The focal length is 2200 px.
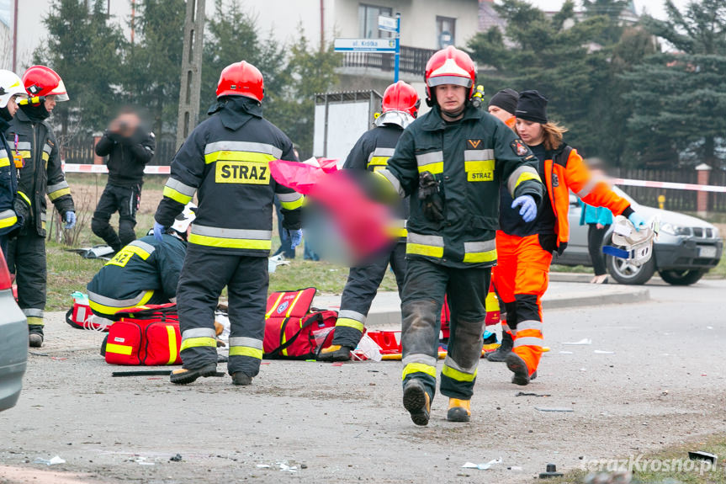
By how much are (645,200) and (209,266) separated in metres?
64.9

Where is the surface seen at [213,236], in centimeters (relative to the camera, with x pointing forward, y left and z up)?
(1370, 93, 3)

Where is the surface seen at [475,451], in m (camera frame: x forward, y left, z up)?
(9.86, -0.50, -0.94)

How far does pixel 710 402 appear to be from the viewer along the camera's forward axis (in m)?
13.6

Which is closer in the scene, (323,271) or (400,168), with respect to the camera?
(400,168)

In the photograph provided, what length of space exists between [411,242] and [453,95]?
80 cm

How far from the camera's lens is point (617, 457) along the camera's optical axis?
970 centimetres

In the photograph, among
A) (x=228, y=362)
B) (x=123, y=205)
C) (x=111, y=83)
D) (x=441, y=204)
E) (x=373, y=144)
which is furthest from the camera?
(x=111, y=83)

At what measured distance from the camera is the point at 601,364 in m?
17.4

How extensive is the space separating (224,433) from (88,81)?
5560 cm

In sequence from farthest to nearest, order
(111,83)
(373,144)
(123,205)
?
(111,83) > (123,205) > (373,144)

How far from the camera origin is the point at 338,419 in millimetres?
11414

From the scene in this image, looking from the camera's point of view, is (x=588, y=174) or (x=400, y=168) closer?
(x=400, y=168)

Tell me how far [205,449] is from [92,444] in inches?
19.4

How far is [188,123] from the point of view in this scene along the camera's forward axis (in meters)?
27.7

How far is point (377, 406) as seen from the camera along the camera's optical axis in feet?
40.8

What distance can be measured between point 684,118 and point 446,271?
6869 centimetres

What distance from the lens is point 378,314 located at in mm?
22062

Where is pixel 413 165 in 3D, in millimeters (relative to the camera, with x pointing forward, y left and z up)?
(11453, -262, 398)

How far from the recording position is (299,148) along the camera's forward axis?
7412 cm

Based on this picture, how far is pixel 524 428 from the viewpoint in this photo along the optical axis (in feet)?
37.0

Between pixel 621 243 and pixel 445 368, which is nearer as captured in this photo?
pixel 445 368

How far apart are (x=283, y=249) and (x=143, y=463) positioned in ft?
80.8
